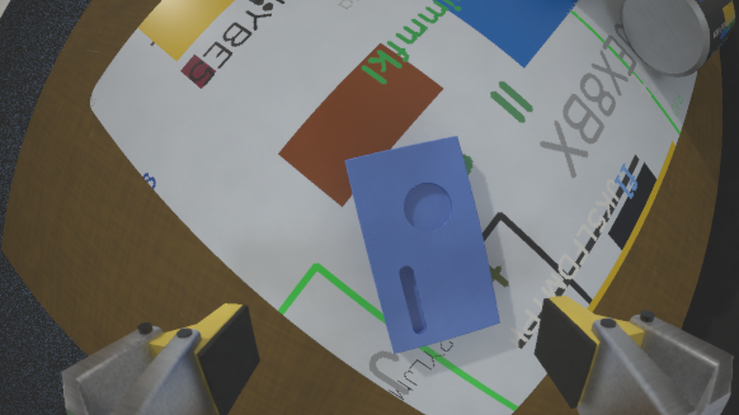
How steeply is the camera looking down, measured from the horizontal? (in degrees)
87°
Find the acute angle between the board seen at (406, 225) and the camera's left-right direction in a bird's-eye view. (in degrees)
76°
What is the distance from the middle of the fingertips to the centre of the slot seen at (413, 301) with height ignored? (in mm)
12 millimeters
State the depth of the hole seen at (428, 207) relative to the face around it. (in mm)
3 millimeters
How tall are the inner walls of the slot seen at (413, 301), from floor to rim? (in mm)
5 millimeters
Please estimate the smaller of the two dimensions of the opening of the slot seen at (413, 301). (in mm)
7 millimeters
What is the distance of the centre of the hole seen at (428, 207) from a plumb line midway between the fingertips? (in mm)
47 millimeters
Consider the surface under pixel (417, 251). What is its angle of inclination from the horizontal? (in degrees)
0°
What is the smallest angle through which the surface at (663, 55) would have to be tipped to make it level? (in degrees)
90°
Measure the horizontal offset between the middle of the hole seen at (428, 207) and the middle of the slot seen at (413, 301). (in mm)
45 millimeters
